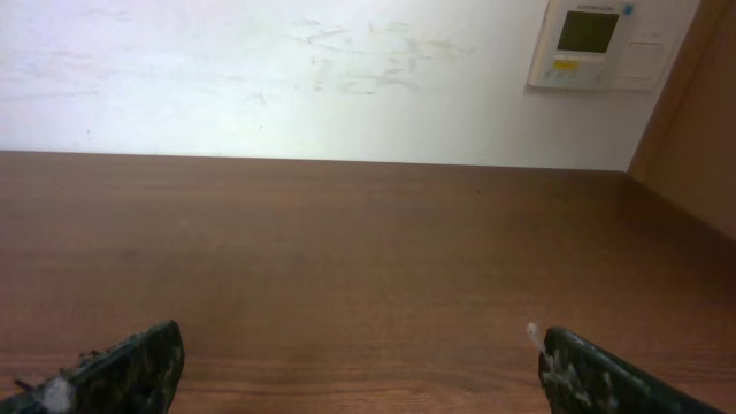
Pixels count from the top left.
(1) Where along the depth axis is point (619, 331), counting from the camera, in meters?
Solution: 0.336
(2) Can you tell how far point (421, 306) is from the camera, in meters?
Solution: 0.346
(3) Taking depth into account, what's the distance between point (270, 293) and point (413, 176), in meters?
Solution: 0.324
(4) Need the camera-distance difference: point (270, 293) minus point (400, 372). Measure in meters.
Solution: 0.061
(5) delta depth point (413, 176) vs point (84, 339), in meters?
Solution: 0.307
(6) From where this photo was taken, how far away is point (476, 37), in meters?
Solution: 0.549
